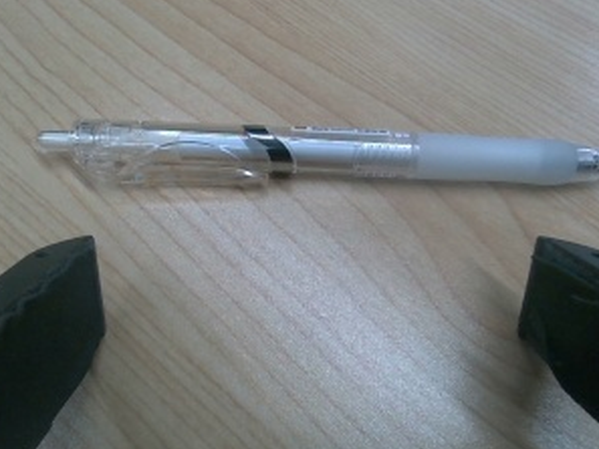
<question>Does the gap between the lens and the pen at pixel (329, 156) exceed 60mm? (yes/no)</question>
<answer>yes</answer>
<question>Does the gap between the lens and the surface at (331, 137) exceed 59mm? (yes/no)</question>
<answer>yes</answer>
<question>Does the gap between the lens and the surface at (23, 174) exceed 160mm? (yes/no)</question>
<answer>no</answer>
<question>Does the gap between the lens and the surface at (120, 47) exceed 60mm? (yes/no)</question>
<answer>yes</answer>
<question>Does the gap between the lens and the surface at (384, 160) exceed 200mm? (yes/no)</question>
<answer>no</answer>
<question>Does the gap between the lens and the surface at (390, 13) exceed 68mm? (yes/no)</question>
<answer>yes</answer>
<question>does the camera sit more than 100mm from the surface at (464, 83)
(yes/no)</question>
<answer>yes</answer>
